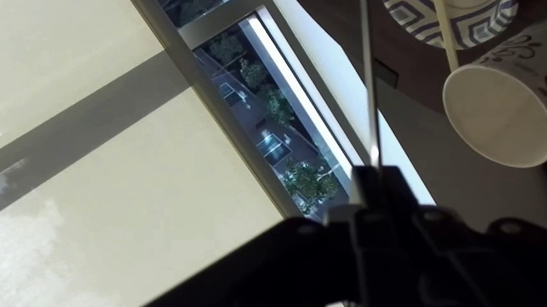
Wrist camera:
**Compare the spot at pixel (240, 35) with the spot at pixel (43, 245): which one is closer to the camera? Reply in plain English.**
The spot at pixel (43, 245) is closest.

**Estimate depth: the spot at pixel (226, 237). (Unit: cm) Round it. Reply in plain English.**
I'd estimate 93 cm.

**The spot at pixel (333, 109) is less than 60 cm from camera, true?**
no

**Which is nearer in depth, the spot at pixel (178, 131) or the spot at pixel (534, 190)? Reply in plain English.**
The spot at pixel (178, 131).

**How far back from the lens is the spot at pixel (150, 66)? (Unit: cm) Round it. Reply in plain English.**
I'd estimate 88 cm.

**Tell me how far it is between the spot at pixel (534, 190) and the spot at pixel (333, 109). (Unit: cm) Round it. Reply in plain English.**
My estimate is 55 cm.

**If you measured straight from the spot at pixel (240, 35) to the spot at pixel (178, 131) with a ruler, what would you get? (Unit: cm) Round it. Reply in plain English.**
Somewhere around 34 cm.

